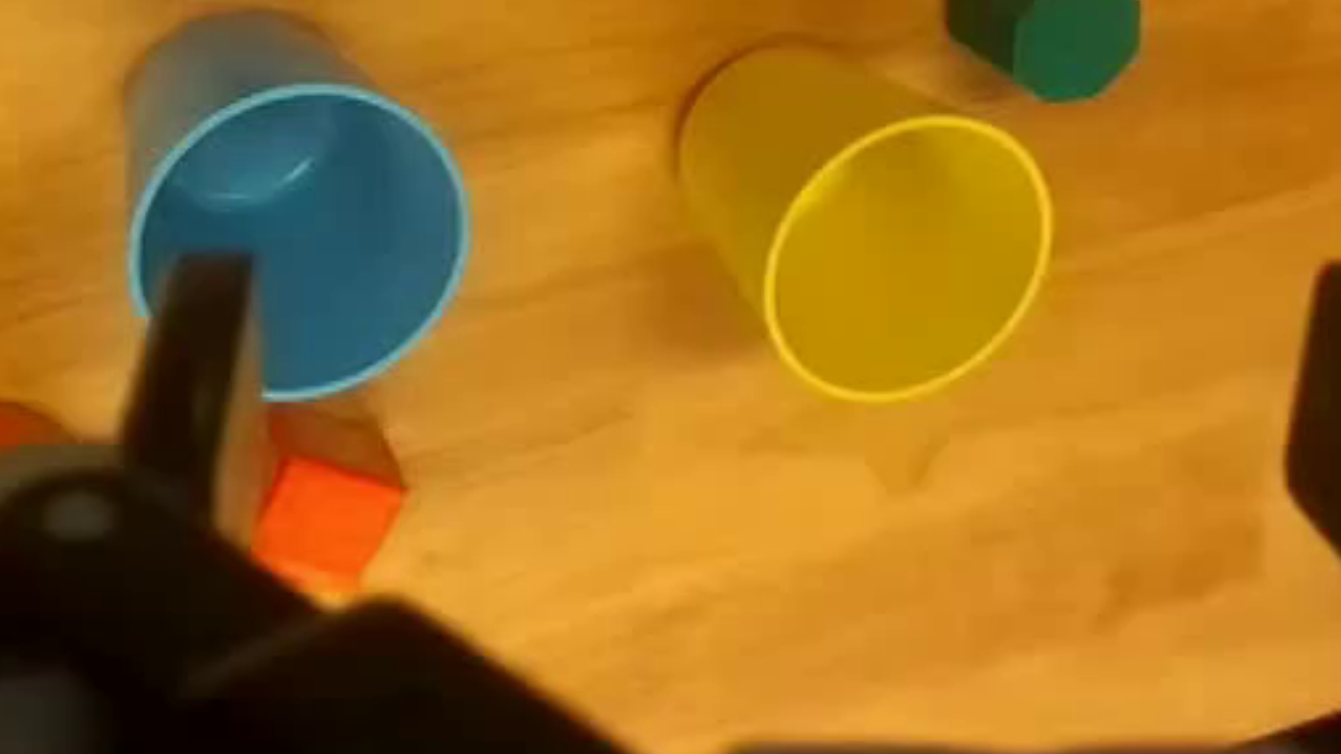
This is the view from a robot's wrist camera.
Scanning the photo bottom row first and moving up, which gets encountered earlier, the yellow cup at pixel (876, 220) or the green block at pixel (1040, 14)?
The yellow cup

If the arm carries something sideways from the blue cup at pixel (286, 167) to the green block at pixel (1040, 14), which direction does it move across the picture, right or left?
Right

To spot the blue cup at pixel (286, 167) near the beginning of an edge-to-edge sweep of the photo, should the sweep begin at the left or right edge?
Left

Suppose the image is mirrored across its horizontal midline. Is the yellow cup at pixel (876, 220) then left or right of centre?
Right

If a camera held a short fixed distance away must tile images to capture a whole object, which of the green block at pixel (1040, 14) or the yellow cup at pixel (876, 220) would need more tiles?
The yellow cup

